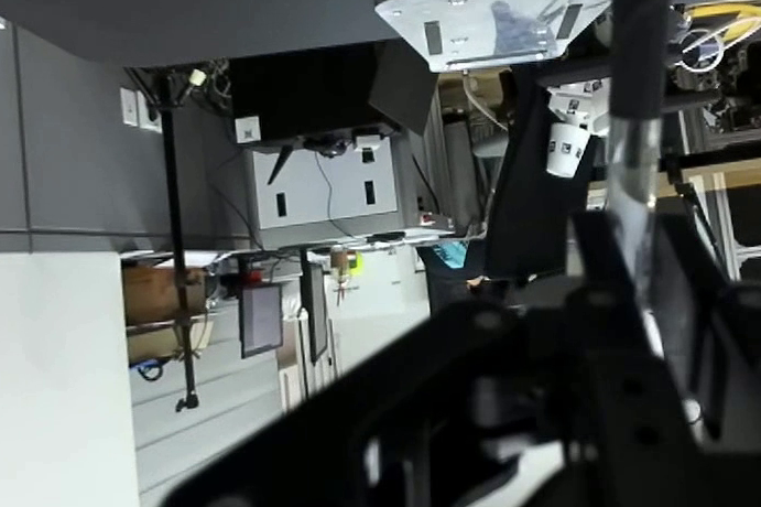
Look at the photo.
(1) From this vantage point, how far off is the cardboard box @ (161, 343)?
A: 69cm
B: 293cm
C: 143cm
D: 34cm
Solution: B: 293cm
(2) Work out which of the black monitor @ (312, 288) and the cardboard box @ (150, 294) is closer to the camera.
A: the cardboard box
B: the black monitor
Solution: A: the cardboard box
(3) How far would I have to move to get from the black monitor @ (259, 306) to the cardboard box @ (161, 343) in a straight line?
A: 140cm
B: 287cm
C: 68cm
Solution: C: 68cm
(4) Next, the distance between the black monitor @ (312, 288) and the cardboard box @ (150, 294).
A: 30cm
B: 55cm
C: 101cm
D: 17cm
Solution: C: 101cm
